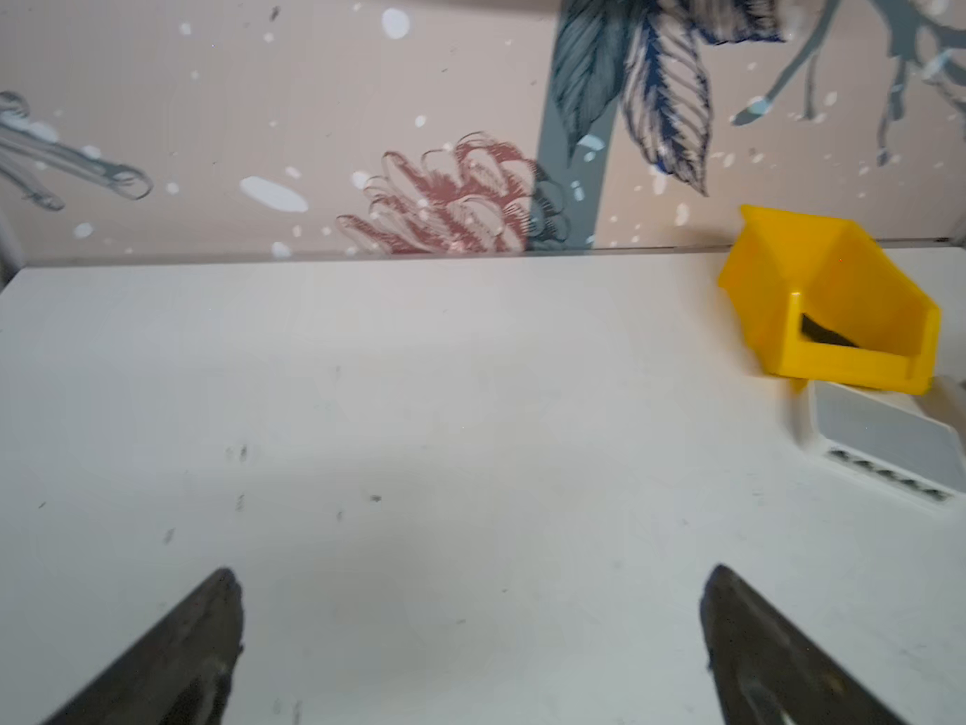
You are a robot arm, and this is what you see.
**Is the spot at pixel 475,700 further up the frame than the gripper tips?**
No.

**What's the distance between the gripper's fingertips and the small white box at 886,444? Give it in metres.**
I estimate 0.408 m.

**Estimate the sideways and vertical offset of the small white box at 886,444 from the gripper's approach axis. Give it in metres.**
Move 0.316 m right and 0.151 m down.

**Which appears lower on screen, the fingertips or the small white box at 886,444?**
In the photo, the fingertips appear lower than the small white box at 886,444.

